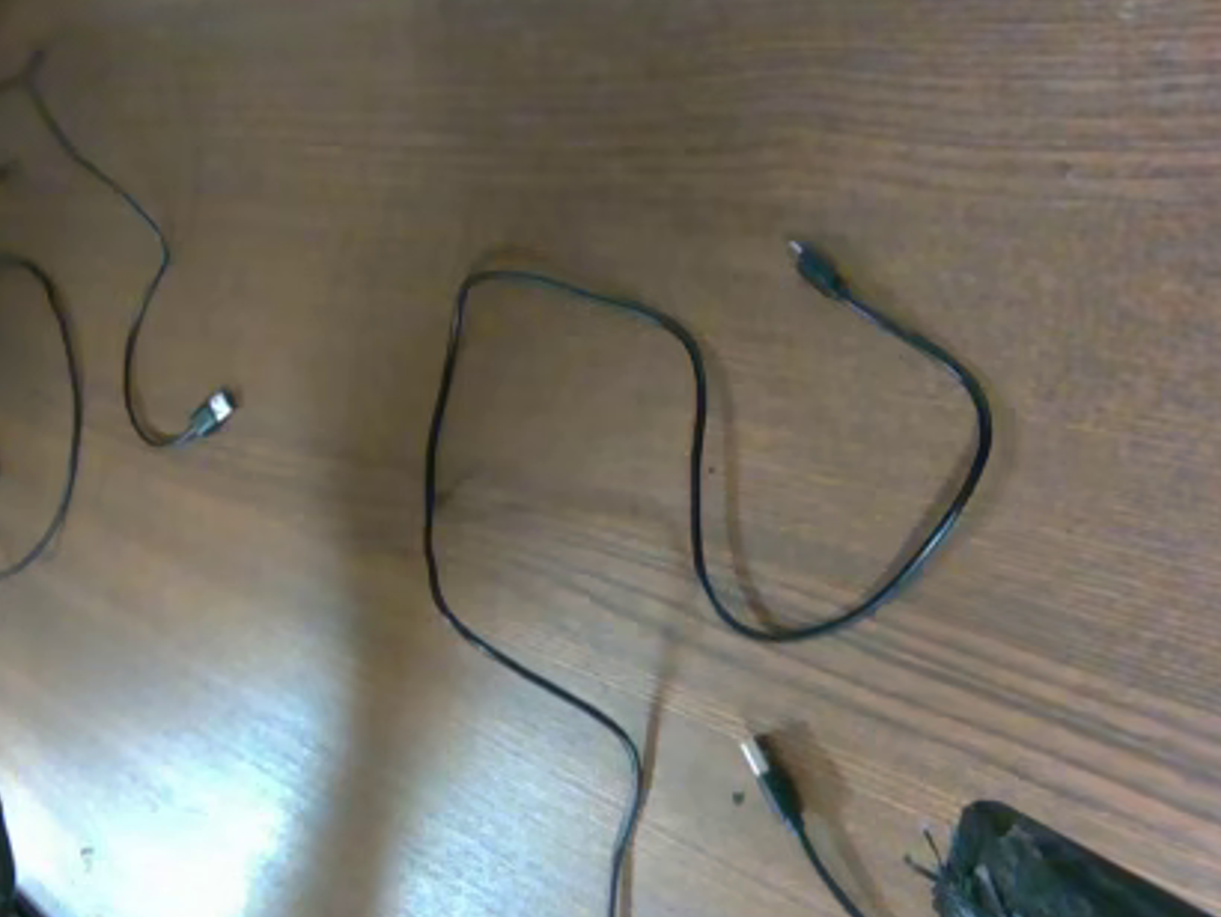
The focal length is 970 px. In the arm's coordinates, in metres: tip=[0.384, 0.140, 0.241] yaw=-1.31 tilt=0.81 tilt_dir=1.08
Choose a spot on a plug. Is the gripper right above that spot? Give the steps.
Plug: at (814, 266)
Going straight down, the gripper lands at: (994, 665)
Error right in the image ≈ -0.050 m
Error up in the image ≈ 0.132 m
Image right, in the arm's axes = (cos(yaw), sin(yaw)) = (cos(-1.31), sin(-1.31)) = (0.258, -0.966)
Image up, in the arm's axes = (-sin(yaw), cos(yaw)) = (0.966, 0.258)
Move = error right × image right + error up × image up = -0.050 × (0.258, -0.966) + 0.132 × (0.966, 0.258) = (0.115, 0.082) m
Goal = tip + move = (0.384, 0.140) + (0.115, 0.082) = (0.499, 0.222) m
Length of the move = √(0.115² + 0.082²) = 0.141 m
Lined up (within 0.02 m)? 0.141 ≥ 0.02, so no
